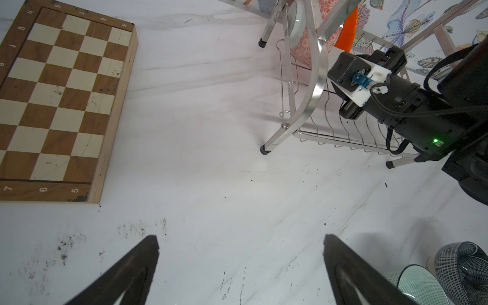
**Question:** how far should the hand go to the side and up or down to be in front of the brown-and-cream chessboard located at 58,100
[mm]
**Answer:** left by 210 millimetres, up by 46 millimetres

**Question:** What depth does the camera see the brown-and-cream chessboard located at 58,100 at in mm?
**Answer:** 195 millimetres

